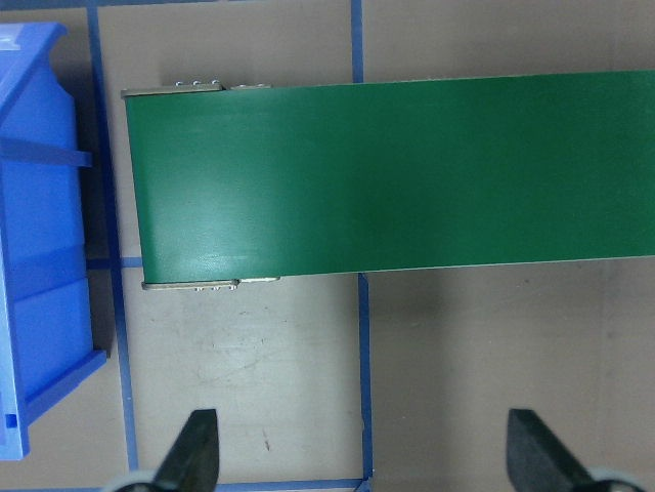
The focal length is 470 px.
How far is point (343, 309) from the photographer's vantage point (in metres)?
0.47

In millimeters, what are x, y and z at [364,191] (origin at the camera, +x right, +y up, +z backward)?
(27, 44, -382)

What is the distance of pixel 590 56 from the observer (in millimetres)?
442

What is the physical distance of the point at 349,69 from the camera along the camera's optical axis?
1.448 feet

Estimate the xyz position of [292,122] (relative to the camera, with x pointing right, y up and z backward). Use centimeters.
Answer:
(-3.1, 9.7, -37.5)

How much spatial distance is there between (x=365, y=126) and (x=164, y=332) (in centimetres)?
28.0

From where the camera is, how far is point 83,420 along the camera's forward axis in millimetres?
478

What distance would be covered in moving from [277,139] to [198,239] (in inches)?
4.06

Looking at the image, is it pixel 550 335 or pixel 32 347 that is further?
pixel 550 335

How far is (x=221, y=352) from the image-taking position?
18.54 inches

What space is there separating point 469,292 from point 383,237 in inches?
5.30

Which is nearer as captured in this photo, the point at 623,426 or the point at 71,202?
the point at 71,202

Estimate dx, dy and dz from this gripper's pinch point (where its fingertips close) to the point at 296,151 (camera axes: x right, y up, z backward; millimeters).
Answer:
(-40, 133, -217)

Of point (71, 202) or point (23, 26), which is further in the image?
point (71, 202)

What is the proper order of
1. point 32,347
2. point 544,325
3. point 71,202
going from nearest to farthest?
point 32,347 → point 71,202 → point 544,325

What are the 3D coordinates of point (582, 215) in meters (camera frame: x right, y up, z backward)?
(0.206, 0.024, -0.388)

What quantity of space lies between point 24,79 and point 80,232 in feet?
0.48

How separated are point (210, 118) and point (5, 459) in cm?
28.9

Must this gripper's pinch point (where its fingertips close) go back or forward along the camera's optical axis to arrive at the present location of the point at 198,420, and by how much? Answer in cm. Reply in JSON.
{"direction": "back", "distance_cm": 2.5}

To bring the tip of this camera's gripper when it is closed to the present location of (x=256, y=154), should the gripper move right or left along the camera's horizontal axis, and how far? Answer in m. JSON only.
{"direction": "left", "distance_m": 0.072}

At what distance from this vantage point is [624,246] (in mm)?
391

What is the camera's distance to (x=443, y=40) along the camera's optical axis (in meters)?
0.44

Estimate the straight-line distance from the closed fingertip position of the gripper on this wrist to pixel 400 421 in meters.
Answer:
0.35

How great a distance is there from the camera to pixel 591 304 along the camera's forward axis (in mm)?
471

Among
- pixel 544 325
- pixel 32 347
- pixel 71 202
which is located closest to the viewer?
pixel 32 347

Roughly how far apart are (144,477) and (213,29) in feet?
1.46

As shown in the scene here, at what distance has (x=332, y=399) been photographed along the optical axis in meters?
0.48
